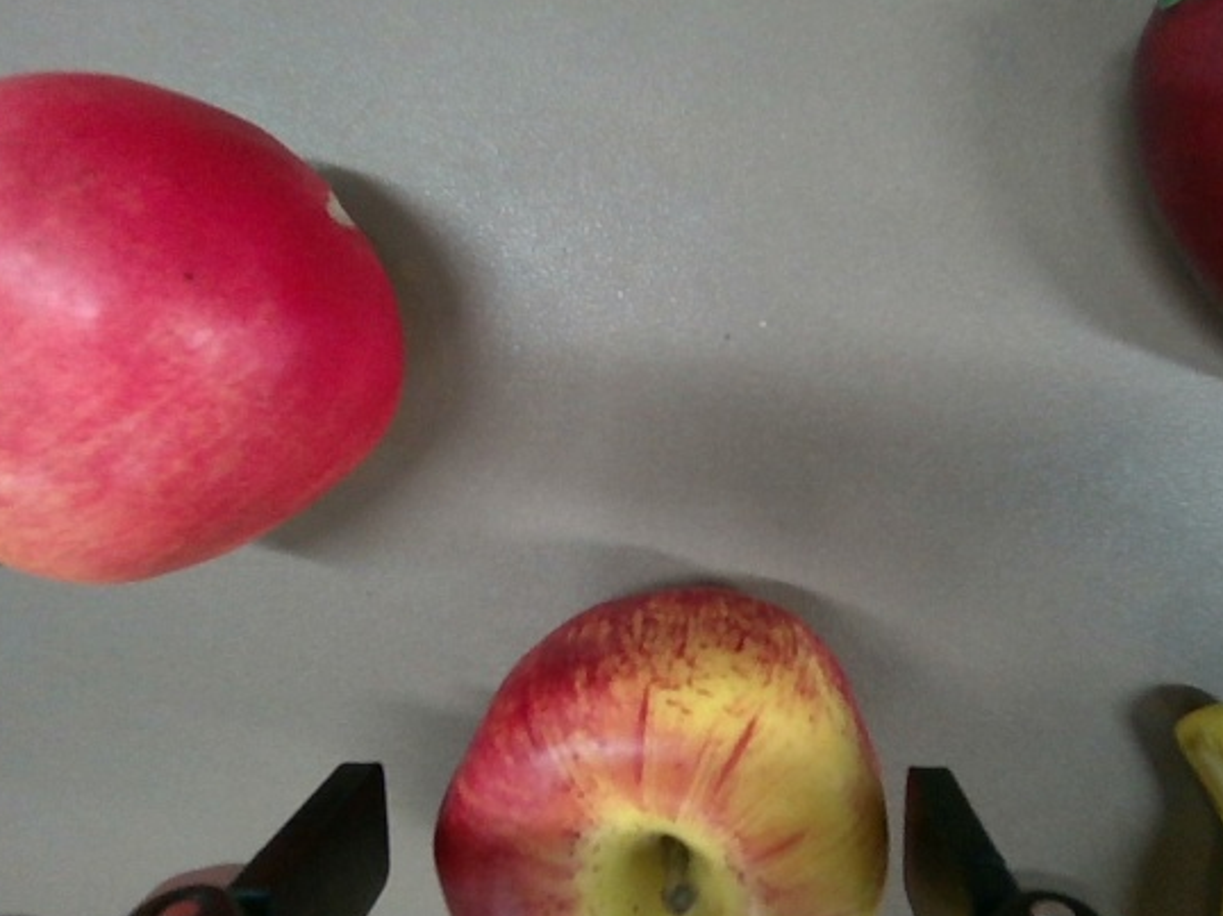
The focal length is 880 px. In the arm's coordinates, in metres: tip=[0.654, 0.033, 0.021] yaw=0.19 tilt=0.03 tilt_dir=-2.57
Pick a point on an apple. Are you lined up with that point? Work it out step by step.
Apple: pixel (664, 837)
Where the gripper would land: (645, 815)
Gap right in the image ≈ 0.006 m
Gap up in the image ≈ 0.011 m (as if seen from straight overhead; perspective puts the point's pixel below the landing spot)
Image right, in the arm's axes = (cos(yaw), sin(yaw)) = (cos(0.19), sin(0.19)) = (0.982, 0.189)
Image up, in the arm's axes = (-sin(yaw), cos(yaw)) = (-0.189, 0.982)
Move = gap right × image right + gap up × image up = 0.006 × (0.982, 0.189) + 0.011 × (-0.189, 0.982) = (0.004, 0.012) m
Goal = tip + move = (0.654, 0.033) + (0.004, 0.012) = (0.658, 0.045) m
Distance to move = √(0.004² + 0.012²) = 0.013 m
Lined up (within 0.02 m)? 0.013 < 0.02, so yes
